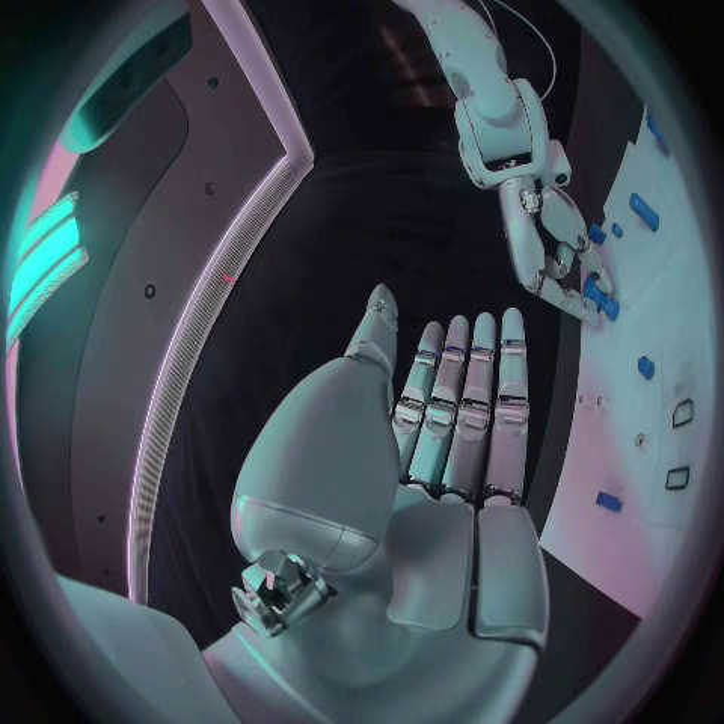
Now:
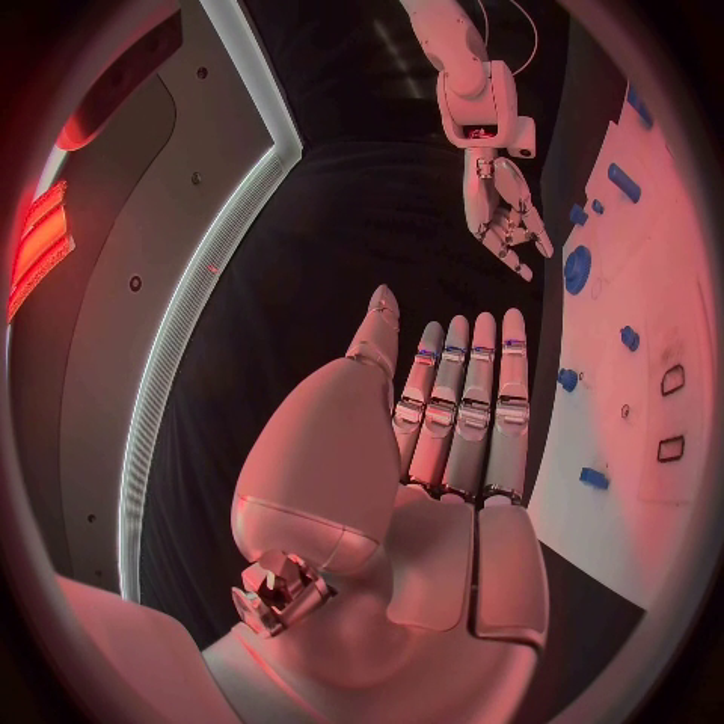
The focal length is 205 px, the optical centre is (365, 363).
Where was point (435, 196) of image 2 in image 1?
[447, 207]
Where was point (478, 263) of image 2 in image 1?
[492, 275]
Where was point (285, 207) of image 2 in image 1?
[298, 216]
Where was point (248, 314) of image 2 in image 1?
[262, 323]
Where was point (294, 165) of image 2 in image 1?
[306, 174]
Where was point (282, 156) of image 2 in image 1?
[294, 165]
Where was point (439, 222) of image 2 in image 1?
[452, 233]
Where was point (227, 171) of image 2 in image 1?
[239, 180]
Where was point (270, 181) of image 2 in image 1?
[283, 190]
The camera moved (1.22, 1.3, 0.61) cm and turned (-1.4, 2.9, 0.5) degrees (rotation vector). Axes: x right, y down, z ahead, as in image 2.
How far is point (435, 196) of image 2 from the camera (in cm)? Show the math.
In image 1: (447, 207)
Lens distortion: too large to triangulate
Estimated depth ~ 69.0 cm
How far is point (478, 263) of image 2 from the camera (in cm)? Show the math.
In image 1: (492, 275)
Lens distortion: too large to triangulate
Estimated depth ~ 56.8 cm
